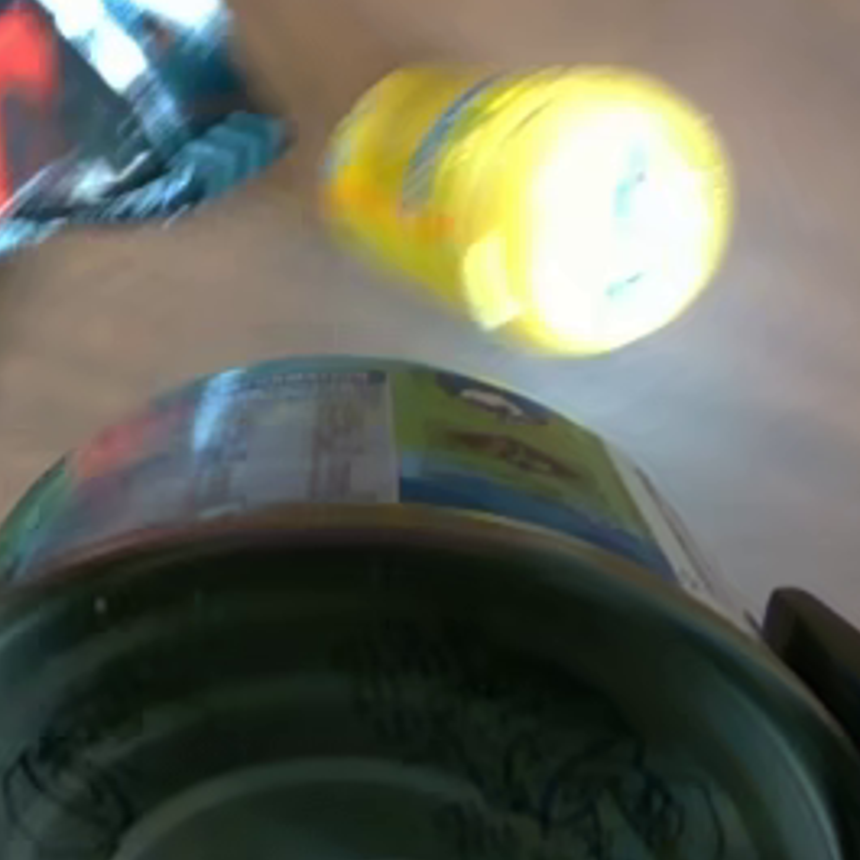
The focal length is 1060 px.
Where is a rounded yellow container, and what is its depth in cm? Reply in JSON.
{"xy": [527, 186], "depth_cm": 19.7}
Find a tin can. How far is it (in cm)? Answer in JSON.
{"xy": [345, 637], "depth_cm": 6.4}
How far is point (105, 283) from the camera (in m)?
0.26
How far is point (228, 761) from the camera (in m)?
0.07
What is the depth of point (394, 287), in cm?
29.6
